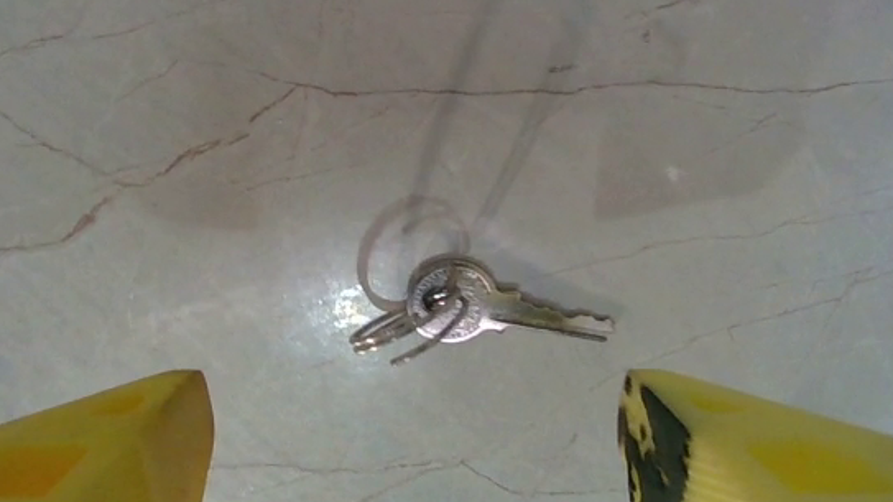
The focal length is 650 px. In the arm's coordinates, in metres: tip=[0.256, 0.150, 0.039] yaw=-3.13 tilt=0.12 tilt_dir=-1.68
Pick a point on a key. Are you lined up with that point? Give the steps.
Key: at (489, 308)
Spot straight below the gripper: (410, 298)
Offset right in the picture ≈ 0.015 m
Offset up in the picture ≈ -0.002 m
Picture right, in the arm's axes = (cos(yaw), sin(yaw)) = (cos(-3.13), sin(-3.13)) = (-1.000, -0.012)
Picture up, in the arm's axes = (-sin(yaw), cos(yaw)) = (0.012, -1.000)
Move = offset right * picture right + offset up * picture up = 0.015 * (-1.000, -0.012) + (-0.002) * (0.012, -1.000) = (-0.015, 0.002) m
Target = tip + move = (0.256, 0.150) + (-0.015, 0.002) = (0.241, 0.152) m
Distance to move = sqrt((-0.015)^2 + 0.002^2) = 0.015 m
Lined up (within 0.02 m)? 0.015 < 0.02, so yes
